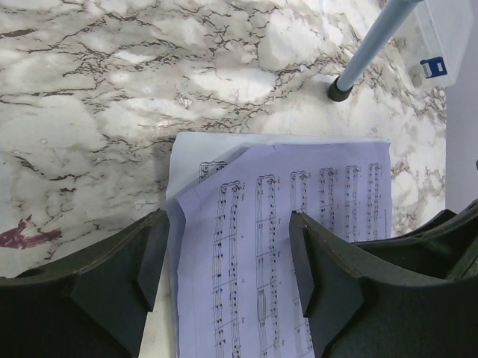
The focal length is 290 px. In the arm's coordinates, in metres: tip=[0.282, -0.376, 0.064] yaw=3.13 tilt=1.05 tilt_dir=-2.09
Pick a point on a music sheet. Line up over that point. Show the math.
Music sheet: pixel (240, 309)
Spot straight below the gripper: (182, 211)
Gap right in the picture: about 0.049 m
Gap up in the picture: about -0.078 m
Picture right, in the arm's axes = (cos(yaw), sin(yaw)) = (cos(3.13), sin(3.13)) = (-1.000, 0.012)
Picture up, in the arm's axes = (-sin(yaw), cos(yaw)) = (-0.012, -1.000)
Move = gap right * picture right + gap up * picture up = 0.049 * (-1.000, 0.012) + (-0.078) * (-0.012, -1.000) = (-0.048, 0.079) m
Target = tip + move = (0.282, -0.376) + (-0.048, 0.079) = (0.234, -0.297) m
Length of the move = sqrt((-0.048)^2 + 0.079^2) = 0.092 m
Lined up already (within 0.02 m)? 0.092 >= 0.02, so no
